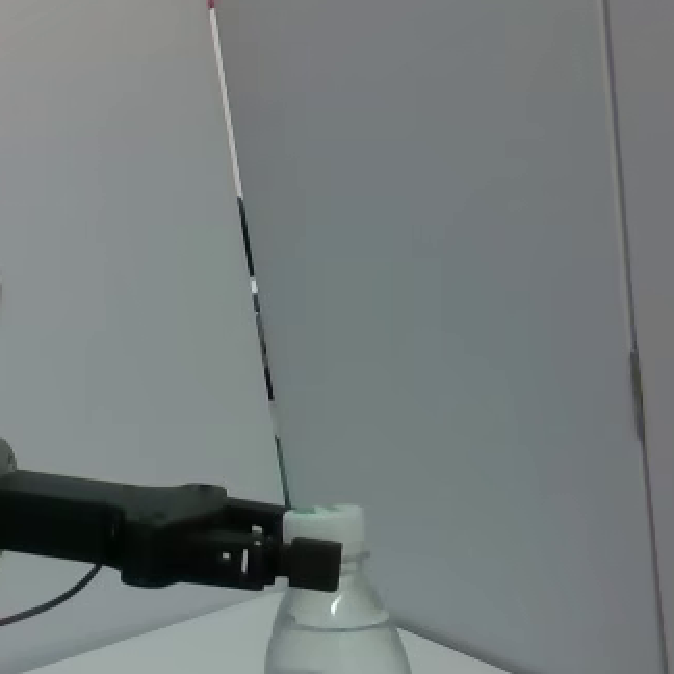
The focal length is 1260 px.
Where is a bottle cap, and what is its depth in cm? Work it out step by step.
Pixel: (338, 525)
Endpoints: (283, 531), (365, 531)
Span in pixels = 365 - 283 = 82 px
True span ≈ 3.1 cm
Distance from the camera = focal length * true span / span in pixels = 1260 * 3.1 / 82 = 47.6 cm
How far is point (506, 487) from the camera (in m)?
0.765
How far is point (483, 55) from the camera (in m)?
0.696
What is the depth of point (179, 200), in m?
0.964
